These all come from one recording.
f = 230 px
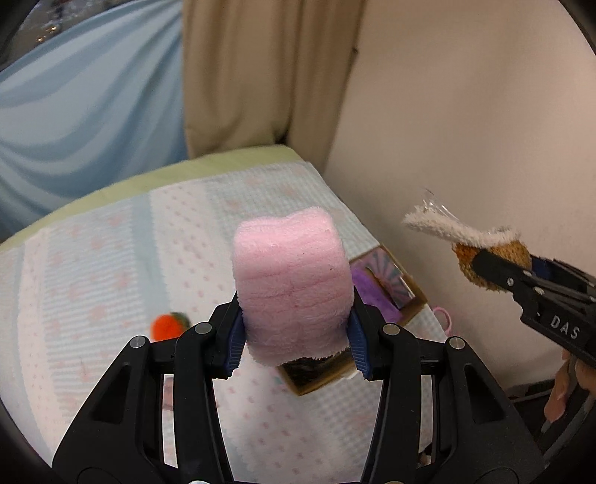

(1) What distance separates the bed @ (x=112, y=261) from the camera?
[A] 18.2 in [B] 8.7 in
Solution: A
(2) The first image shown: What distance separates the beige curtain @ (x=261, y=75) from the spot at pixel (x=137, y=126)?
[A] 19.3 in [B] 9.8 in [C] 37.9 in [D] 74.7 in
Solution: A
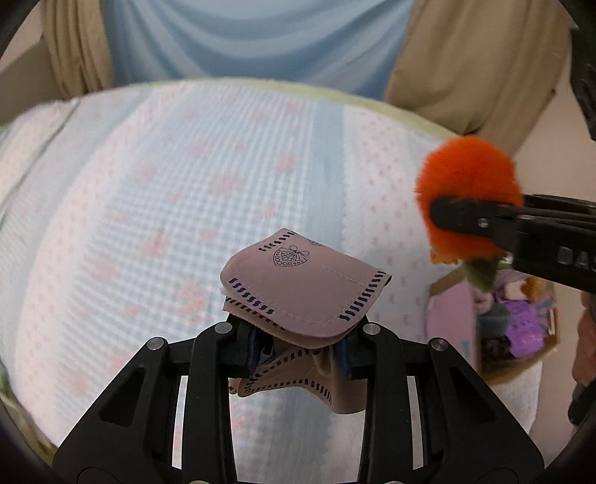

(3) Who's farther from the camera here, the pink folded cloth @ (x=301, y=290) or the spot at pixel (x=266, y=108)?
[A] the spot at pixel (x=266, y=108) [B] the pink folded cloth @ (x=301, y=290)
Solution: A
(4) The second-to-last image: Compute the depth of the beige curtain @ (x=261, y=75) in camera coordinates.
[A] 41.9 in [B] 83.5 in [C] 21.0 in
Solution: C
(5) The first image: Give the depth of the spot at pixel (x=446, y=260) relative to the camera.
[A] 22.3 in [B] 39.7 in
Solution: A
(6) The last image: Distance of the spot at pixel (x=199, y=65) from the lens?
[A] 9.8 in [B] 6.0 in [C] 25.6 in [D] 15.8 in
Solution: C
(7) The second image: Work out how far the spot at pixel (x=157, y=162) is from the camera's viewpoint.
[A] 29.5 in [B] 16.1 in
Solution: B
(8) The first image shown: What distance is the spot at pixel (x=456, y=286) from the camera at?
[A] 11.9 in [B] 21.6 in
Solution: B
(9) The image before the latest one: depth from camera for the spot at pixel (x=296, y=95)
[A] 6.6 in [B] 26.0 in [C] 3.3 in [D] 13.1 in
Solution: B
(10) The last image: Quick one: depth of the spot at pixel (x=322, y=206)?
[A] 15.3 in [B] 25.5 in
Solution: A
